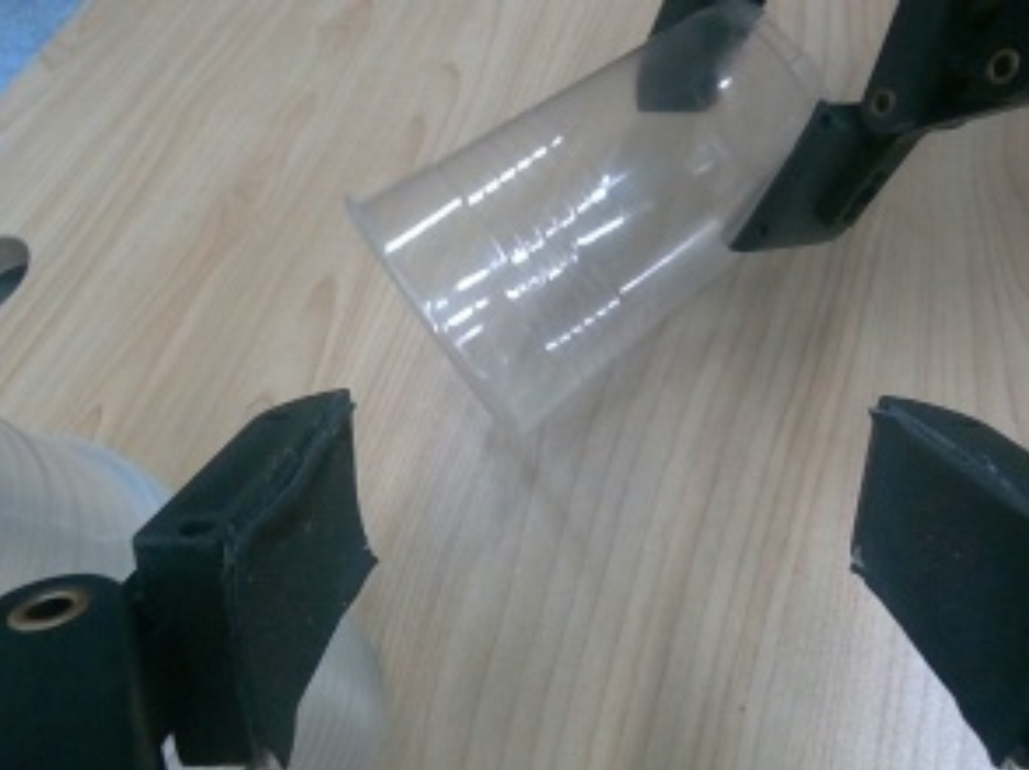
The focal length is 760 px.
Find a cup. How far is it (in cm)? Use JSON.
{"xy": [547, 239], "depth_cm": 15.8}
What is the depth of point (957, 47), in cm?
12.8
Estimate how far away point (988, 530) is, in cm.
7.7
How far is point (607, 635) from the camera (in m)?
0.190
